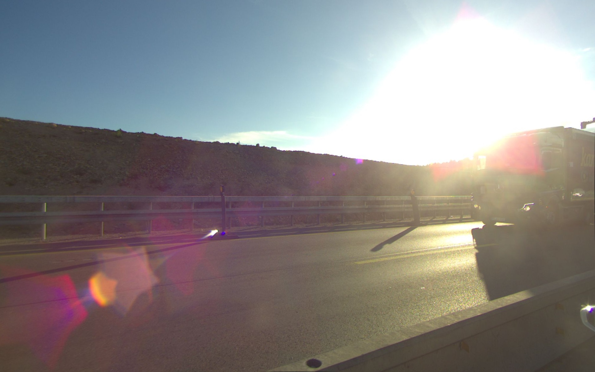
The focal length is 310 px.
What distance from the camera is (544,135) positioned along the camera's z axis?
11.9 m

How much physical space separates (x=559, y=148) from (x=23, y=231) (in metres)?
19.9

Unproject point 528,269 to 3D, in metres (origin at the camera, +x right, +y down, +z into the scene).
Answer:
(4.28, 1.47, 5.70)

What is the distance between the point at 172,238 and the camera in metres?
8.31

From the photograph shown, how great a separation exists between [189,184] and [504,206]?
1465 centimetres

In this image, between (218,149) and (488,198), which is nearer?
(488,198)

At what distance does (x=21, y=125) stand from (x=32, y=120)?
2.89 ft

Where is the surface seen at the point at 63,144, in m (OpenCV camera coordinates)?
(-11.89, -2.11, 15.35)

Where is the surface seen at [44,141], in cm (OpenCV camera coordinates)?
(-1254, -220, 1501)

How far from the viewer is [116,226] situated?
11.8 meters

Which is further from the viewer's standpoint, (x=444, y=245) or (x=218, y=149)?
(x=218, y=149)

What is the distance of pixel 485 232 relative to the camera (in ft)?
34.3

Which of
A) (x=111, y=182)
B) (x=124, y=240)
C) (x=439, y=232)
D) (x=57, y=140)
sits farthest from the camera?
(x=57, y=140)

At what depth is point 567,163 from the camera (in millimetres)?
12553

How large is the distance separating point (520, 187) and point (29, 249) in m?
15.6

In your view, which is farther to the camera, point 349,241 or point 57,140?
point 57,140

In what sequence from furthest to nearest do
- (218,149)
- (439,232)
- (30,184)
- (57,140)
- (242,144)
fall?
(242,144)
(218,149)
(57,140)
(30,184)
(439,232)

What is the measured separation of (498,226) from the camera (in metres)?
11.7

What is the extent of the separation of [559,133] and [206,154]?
17.8m

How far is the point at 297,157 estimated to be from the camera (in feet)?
77.7

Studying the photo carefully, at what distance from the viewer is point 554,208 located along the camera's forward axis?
12102mm

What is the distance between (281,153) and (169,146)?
802 centimetres

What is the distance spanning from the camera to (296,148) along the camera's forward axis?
2489 centimetres
